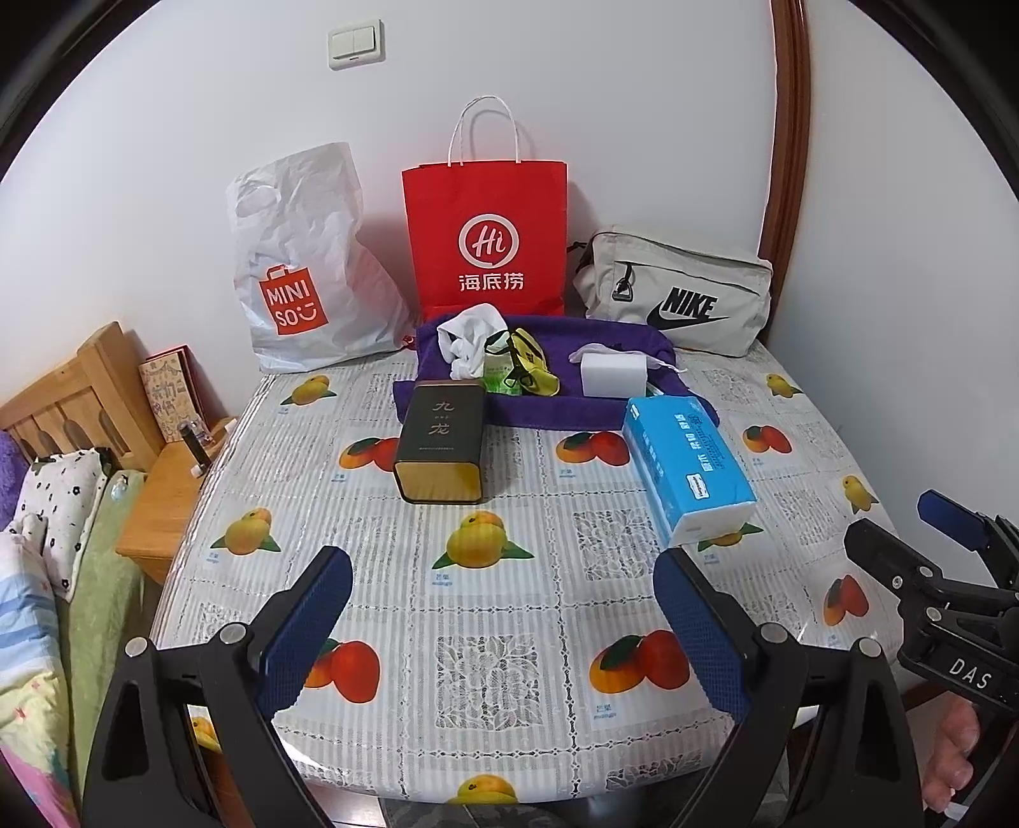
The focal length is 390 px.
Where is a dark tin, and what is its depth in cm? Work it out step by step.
Location: (439, 439)
Opposite edges: (399, 441), (482, 443)
Size in the image = √((482 − 399)² + (443 − 441)²) = 83 px
True size ≈ 7.8 cm
Depth = focal length × true size / size in the image = 390 × 7.8 / 83 = 36.7 cm
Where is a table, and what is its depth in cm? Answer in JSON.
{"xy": [509, 573], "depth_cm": 32.4}
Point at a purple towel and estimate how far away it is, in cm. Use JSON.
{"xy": [561, 407], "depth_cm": 43.6}
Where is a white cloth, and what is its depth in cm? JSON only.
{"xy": [467, 337], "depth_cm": 51.5}
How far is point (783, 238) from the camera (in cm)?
58.4
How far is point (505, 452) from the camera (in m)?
0.430
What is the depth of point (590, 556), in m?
0.334
